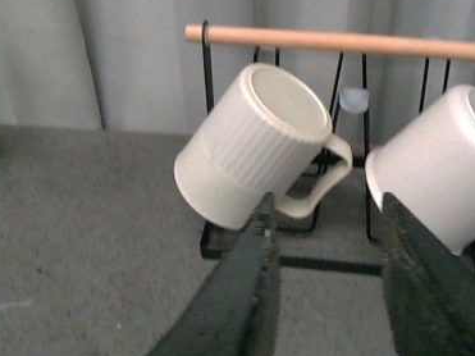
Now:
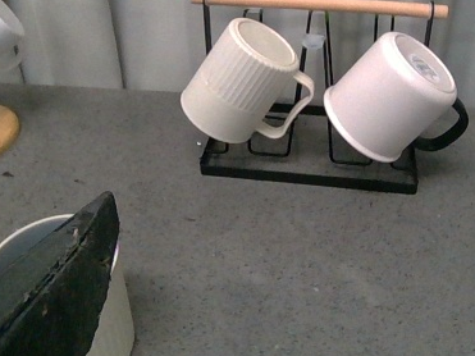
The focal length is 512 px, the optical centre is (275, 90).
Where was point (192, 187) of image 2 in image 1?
[191, 279]
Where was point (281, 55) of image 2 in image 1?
[309, 118]
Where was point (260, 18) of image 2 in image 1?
[277, 58]
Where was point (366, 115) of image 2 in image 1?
[427, 202]
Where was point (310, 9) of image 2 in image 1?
[346, 50]
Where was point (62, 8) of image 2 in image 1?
[22, 35]
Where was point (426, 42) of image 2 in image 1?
out of view
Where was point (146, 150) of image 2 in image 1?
[130, 221]
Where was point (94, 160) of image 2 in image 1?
[63, 237]
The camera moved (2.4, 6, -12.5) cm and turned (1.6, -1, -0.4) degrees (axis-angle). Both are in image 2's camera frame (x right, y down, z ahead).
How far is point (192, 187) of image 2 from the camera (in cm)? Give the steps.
Same point in image 1: (191, 279)
Lens distortion: small
Corrected for the turn = (191, 279) rotated by (-1.6, 1, 0.4) degrees = (198, 294)
Parallax in y = 294 − 187 = 107 px
Pixels from centre = 294 − 90 = 204 px
Depth = (focal length × move down − pixels from centre × move ahead) / parallax = (512 × 6 − 204 × (-12.5)) / 107 = (3072 − (-2550)) / 107 = 5622 / 107 = 52.5 cm
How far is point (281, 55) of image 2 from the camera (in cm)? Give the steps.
Same point in image 1: (309, 118)
Lens distortion: small
Corrected for the turn = (309, 118) rotated by (-1.6, 1, 0.4) degrees = (318, 133)
Parallax in y = 133 − 55 = 78 px
Pixels from centre = 133 − 90 = 43 px
Depth = (focal length × move down − pixels from centre × move ahead) / parallax = (512 × 6 − 43 × (-12.5)) / 78 = (3072 − (-537.5)) / 78 = 3609.5 / 78 = 46.3 cm
